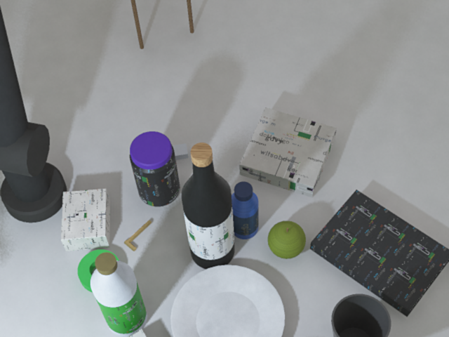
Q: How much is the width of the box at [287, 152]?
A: 0.5 ft
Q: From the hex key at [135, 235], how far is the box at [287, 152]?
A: 1.0 ft
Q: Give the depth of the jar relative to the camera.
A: 4.1 ft
